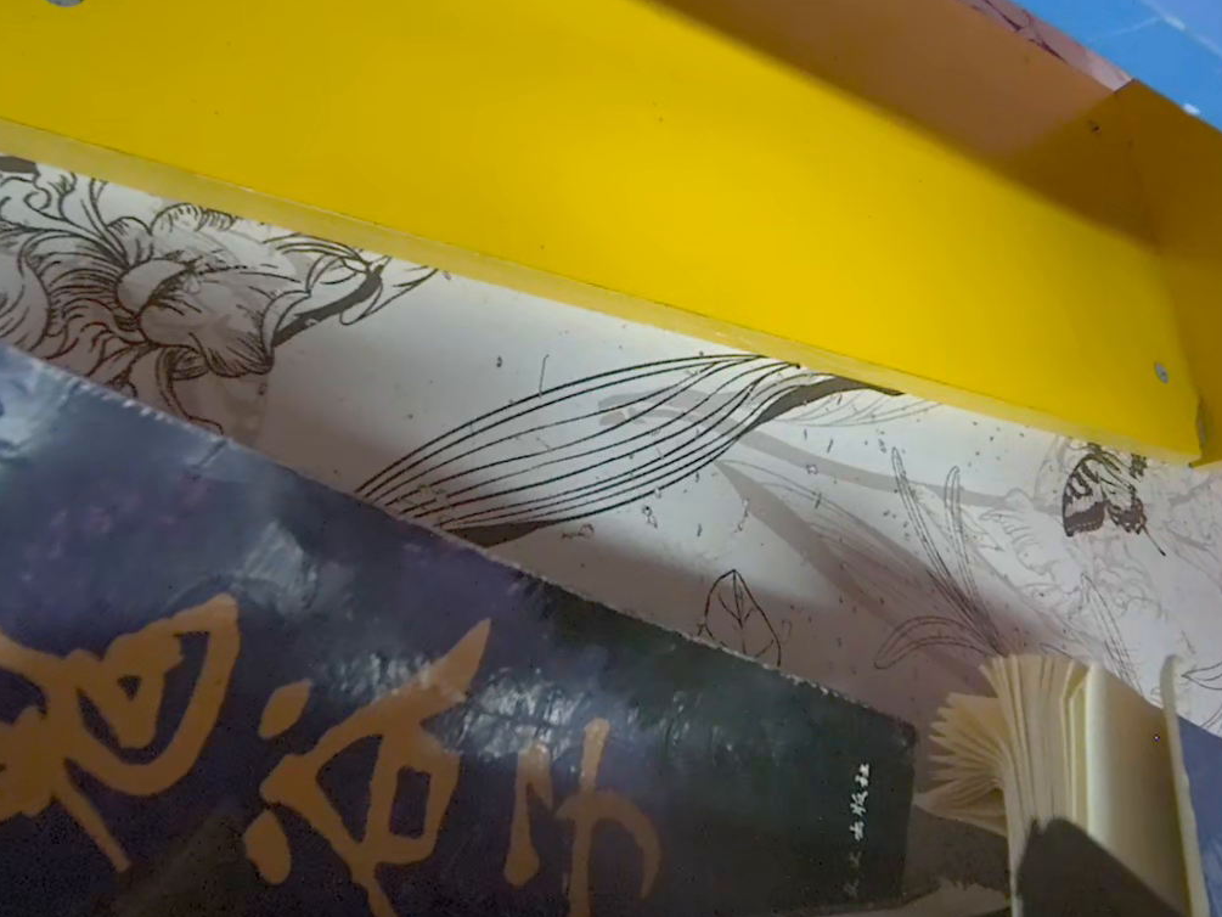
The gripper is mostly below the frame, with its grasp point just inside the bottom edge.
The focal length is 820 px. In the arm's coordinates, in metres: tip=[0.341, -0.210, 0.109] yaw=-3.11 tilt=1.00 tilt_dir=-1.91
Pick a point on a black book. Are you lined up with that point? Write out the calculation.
Black book: pixel (140, 697)
Going straight down, the gripper lands at: (471, 853)
Gap right in the image ≈ -0.051 m
Gap up in the image ≈ 0.020 m
Image right, in the arm's axes = (cos(yaw), sin(yaw)) = (cos(-3.11), sin(-3.11)) = (-1.000, -0.032)
Image up, in the arm's axes = (-sin(yaw), cos(yaw)) = (0.032, -1.000)
Move = gap right × image right + gap up × image up = -0.051 × (-1.000, -0.032) + 0.020 × (0.032, -1.000) = (0.052, -0.018) m
Goal = tip + move = (0.341, -0.210) + (0.052, -0.018) = (0.393, -0.228) m
Distance to move = √(0.052² + (-0.018)²) = 0.055 m
Lined up (within 0.02 m)? 0.055 ≥ 0.02, so no
